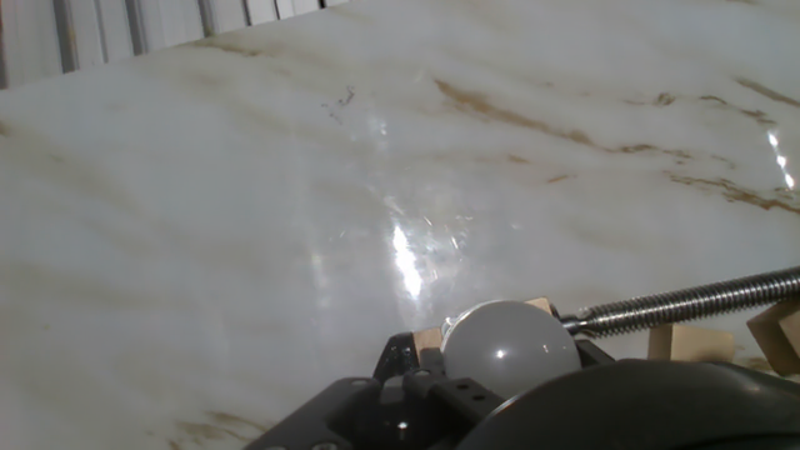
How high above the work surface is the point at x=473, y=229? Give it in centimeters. Its height is 0.0 centimetres.
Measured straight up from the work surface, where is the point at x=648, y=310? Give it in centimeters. It's 1.6 centimetres up.
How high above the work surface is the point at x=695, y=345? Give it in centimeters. Its height is 2.7 centimetres.
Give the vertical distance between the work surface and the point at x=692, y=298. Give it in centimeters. It's 1.5 centimetres up.
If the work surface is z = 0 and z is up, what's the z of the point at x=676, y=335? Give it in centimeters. Its height is 2.8 centimetres.
